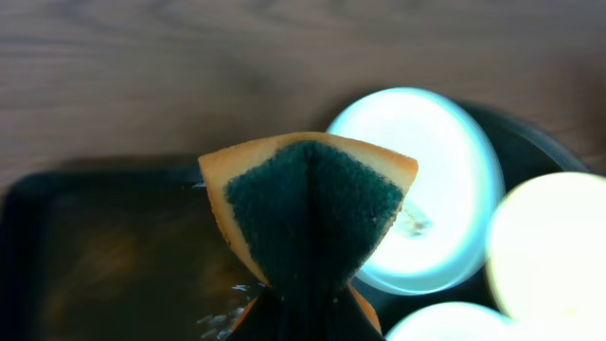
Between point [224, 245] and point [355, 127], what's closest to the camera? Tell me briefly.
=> Point [224, 245] sits closer.
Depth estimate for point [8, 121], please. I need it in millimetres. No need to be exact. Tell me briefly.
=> Approximately 265 mm.
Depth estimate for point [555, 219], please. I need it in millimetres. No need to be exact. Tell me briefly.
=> 314 mm from the camera.
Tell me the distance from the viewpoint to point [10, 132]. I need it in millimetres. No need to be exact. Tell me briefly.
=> Looks like 262 mm.
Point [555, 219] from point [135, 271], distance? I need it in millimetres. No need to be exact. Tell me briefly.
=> ~402 mm
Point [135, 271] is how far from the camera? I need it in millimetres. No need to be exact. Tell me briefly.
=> Roughly 248 mm.
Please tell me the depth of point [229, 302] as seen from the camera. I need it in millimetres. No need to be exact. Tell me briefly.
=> The camera is 254 mm from point [229, 302].
